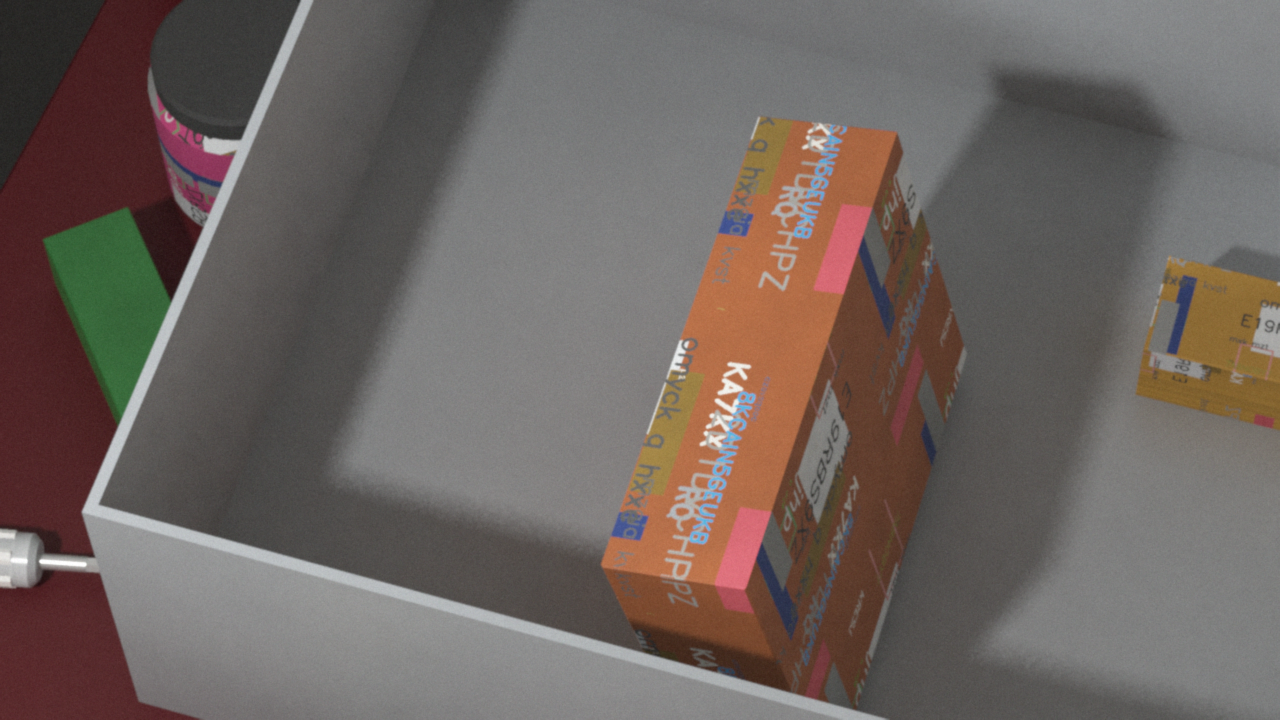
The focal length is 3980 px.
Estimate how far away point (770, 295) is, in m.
1.570
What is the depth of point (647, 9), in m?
1.839
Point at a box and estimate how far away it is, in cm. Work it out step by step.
Pixel: (793, 421)
Endpoints: (717, 672), (886, 131)
Apparent size = √((886 − 717)² + (672 − 131)²) = 567 px
True size ≈ 22.8 cm
Distance = focal length × true size ÷ apparent size = 3980 × 22.8 ÷ 567 = 160.0 cm
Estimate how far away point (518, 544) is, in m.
1.704
